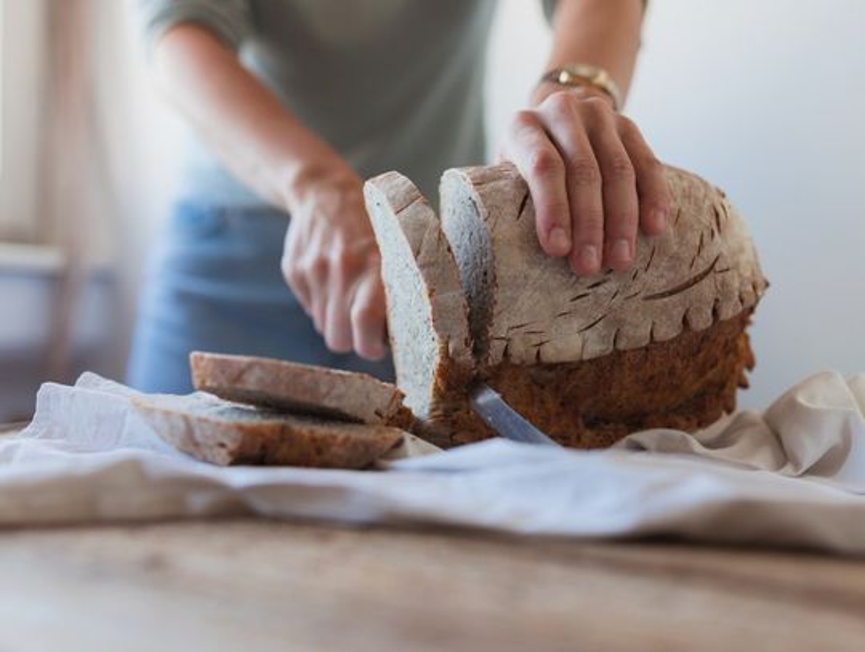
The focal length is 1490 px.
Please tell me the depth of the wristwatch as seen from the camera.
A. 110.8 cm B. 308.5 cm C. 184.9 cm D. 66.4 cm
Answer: A. 110.8 cm
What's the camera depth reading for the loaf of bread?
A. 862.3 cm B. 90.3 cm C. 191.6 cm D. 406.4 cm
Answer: B. 90.3 cm
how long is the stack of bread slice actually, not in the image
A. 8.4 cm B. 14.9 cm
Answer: B. 14.9 cm
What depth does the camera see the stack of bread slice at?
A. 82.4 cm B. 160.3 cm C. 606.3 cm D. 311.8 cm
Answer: A. 82.4 cm
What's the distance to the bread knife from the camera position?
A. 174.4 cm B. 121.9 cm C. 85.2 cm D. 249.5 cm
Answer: C. 85.2 cm
